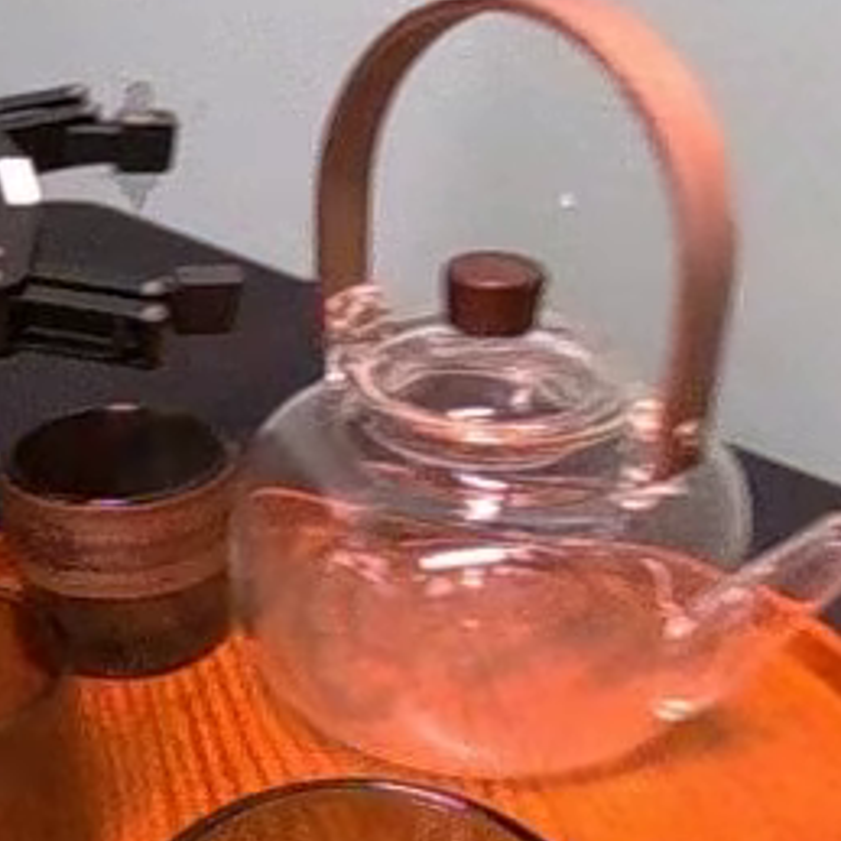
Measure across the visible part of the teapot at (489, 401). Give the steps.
True size ≈ 19.3 cm
Opposite edges: (354, 65), (631, 755)
Apparent size = sqrt((631 - 354)^2 + (755 - 65)^2) = 744 px
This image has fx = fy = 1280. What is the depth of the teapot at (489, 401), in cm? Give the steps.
Distance = focal length * true size / apparent size = 1280 * 19.3 / 744 = 33.2 cm
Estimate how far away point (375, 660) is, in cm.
32.9
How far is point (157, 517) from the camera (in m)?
0.36
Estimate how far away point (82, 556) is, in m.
0.36
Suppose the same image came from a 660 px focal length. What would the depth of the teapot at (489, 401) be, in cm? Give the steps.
Distance = focal length * true size / apparent size = 660 * 19.3 / 744 = 17.1 cm
